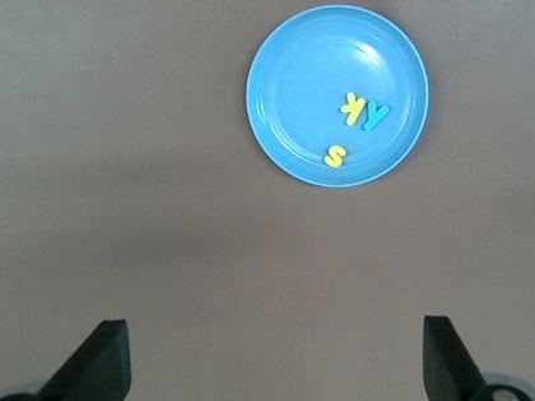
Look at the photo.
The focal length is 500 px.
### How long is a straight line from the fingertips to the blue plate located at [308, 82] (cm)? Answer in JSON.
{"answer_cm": 41.1}

